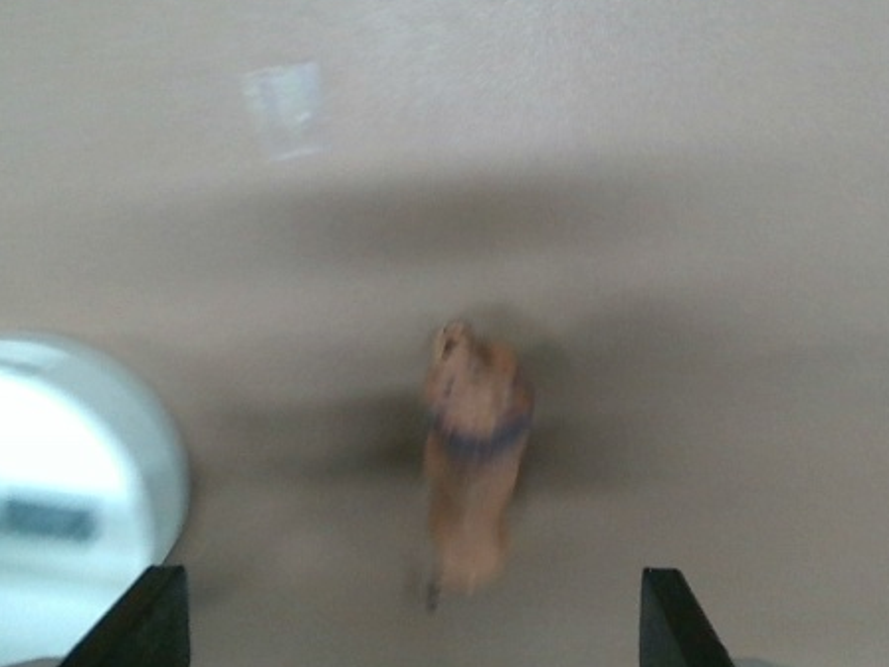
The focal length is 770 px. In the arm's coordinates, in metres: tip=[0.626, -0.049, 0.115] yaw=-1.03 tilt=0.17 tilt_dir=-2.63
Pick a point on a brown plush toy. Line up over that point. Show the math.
Brown plush toy: pixel (480, 396)
Spot straight below the gripper: (431, 450)
Offset right in the picture: about 0.015 m
Offset up in the picture: about 0.020 m
Picture right, in the arm's axes = (cos(yaw), sin(yaw)) = (cos(-1.03), sin(-1.03)) = (0.515, -0.857)
Picture up, in the arm's axes = (-sin(yaw), cos(yaw)) = (0.857, 0.515)
Move = offset right * picture right + offset up * picture up = 0.015 * (0.515, -0.857) + 0.020 * (0.857, 0.515) = (0.025, -0.003) m
Target = tip + move = (0.626, -0.049) + (0.025, -0.003) = (0.651, -0.052) m
Distance to move = sqrt(0.025^2 + (-0.003)^2) = 0.025 m
Lined up before moving (within 0.02 m)? 0.025 >= 0.02, so no
